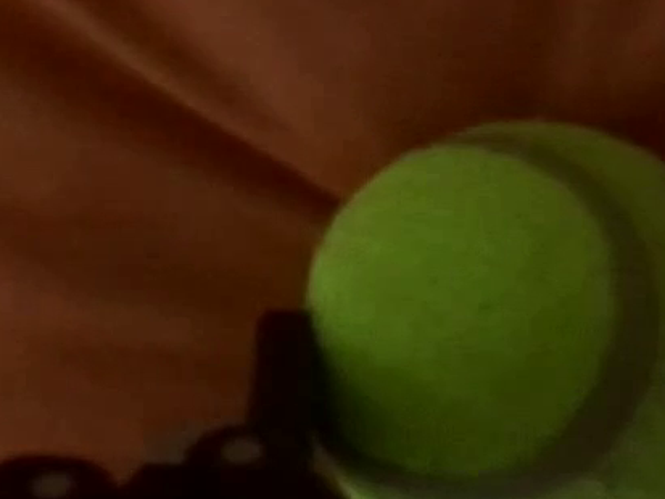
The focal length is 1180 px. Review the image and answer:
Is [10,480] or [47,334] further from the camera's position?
[47,334]

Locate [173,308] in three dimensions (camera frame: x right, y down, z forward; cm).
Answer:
(-2.4, 0.9, 17.5)

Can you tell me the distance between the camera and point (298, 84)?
0.16 m

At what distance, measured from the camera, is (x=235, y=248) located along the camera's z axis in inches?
6.80

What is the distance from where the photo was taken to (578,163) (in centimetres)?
14.7

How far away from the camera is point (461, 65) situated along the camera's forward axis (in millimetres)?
160

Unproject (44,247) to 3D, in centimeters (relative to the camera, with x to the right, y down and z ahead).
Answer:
(-4.4, 0.0, 17.8)

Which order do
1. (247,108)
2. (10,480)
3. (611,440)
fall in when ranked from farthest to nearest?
1. (247,108)
2. (611,440)
3. (10,480)

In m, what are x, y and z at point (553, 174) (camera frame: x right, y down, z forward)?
(0.027, -0.009, 0.143)

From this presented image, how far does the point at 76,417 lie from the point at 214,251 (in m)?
0.03

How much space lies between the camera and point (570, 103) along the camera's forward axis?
0.517ft

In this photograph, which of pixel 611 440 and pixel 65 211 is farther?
pixel 65 211

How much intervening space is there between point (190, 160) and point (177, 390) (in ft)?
0.11

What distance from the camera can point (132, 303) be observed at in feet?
0.58

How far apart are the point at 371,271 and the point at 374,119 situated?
26 millimetres

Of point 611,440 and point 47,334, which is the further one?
point 47,334

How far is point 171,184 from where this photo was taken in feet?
0.57

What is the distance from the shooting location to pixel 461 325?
141 millimetres

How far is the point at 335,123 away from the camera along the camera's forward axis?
164 millimetres

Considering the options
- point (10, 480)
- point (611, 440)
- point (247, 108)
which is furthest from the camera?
point (247, 108)

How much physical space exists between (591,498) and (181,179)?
0.07 meters

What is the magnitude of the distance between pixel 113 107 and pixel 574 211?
0.07 m

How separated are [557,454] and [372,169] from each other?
0.05m
